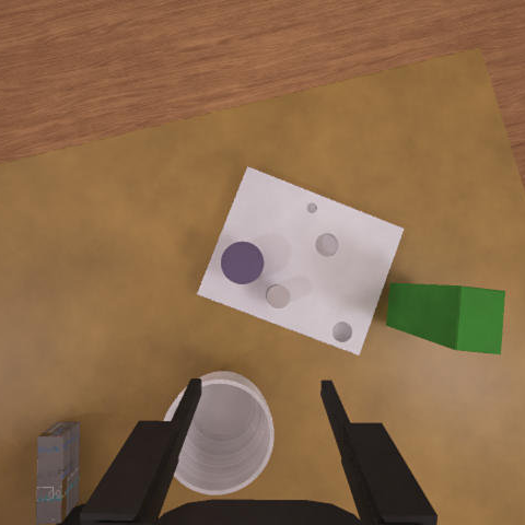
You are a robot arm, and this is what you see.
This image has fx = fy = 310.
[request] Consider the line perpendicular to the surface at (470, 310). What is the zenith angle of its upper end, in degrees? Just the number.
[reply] 0
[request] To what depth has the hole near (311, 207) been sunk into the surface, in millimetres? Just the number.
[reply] 5
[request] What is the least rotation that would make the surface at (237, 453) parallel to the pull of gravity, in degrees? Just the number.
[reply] 16
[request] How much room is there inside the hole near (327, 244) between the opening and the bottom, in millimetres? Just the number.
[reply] 7
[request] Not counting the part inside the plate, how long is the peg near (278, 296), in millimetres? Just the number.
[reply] 19
